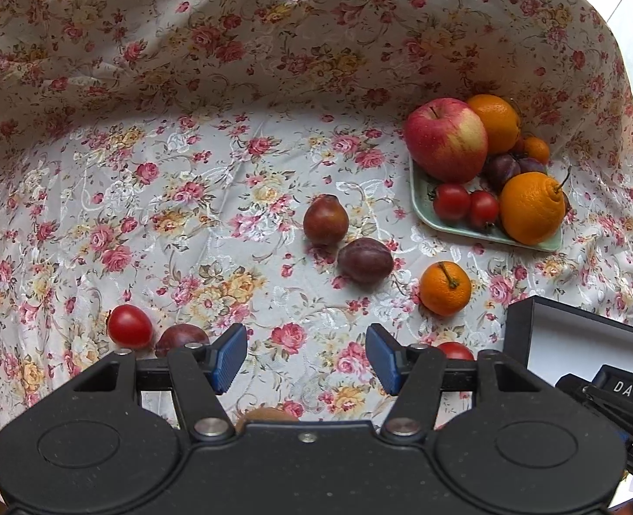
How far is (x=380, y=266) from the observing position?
23.6cm

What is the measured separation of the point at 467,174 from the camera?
0.256 metres

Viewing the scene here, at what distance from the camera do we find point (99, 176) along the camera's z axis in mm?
270

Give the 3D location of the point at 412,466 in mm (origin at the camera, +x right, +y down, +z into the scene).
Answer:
(18, 38, 49)

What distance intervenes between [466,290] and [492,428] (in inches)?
7.62

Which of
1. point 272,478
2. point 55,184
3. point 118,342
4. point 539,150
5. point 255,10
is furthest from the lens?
point 539,150

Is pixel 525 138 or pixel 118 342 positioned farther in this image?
pixel 525 138

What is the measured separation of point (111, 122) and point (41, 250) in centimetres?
16.4

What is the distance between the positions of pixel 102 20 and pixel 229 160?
222 mm

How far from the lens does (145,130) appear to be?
29.1cm

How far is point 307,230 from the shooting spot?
24.7 centimetres

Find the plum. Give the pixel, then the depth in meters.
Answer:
(366,260), 0.235 meters

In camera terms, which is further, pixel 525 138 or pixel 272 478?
pixel 525 138

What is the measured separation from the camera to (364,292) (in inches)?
9.99

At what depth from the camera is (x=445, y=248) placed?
10.79 inches

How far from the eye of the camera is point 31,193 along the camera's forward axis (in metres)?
0.255

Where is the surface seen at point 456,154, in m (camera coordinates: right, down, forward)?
(0.113, -0.083, 0.238)

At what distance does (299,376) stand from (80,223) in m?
0.246
